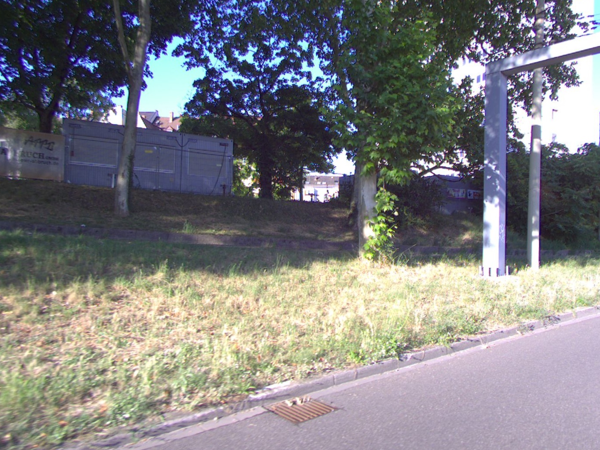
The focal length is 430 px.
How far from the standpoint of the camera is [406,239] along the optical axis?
64.0ft

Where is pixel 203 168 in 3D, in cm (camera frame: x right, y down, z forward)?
(-458, -255, 2066)

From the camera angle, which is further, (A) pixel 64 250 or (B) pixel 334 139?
(B) pixel 334 139

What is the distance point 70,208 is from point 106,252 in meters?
7.72

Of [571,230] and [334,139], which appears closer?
[334,139]

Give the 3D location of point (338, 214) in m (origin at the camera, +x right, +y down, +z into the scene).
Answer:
(1.97, -0.50, 21.96)

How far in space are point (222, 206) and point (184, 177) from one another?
291 cm

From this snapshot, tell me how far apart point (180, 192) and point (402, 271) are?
11.7 meters

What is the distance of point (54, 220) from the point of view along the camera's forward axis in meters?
13.3

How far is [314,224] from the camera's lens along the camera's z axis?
65.2 ft

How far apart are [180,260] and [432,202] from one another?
1915 centimetres

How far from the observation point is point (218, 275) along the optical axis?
862 centimetres

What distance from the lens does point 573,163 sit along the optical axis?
28.4 metres

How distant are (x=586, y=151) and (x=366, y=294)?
3083 cm

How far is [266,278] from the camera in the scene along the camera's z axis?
28.8 ft

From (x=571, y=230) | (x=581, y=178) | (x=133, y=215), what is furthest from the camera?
(x=581, y=178)

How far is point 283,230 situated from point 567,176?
80.9 feet

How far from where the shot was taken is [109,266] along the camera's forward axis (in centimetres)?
814

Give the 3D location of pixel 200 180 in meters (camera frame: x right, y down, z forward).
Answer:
(-4.69, -2.04, 20.55)

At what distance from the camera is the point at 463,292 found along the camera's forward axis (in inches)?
334

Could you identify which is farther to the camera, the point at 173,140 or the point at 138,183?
the point at 173,140

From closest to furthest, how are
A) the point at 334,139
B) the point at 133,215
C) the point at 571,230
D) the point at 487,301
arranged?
the point at 487,301
the point at 334,139
the point at 133,215
the point at 571,230

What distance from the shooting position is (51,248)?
8313 millimetres
